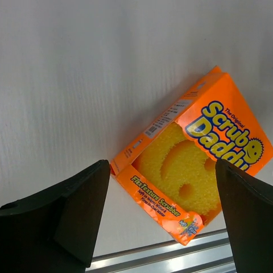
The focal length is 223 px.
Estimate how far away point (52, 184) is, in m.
0.204
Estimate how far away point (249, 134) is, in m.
0.210
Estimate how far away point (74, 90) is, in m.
0.194
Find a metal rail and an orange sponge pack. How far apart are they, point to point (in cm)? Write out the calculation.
Metal rail: at (163, 256), depth ≈ 25.7 cm
Orange sponge pack: at (194, 165), depth ≈ 20.2 cm
Offset across the image ≈ 11.6 cm
Depth offset = 25.7 - 20.2 = 5.5 cm
Straight-line distance = √(offset across the image² + depth offset²) = √(11.6² + 5.5²) = 12.8 cm
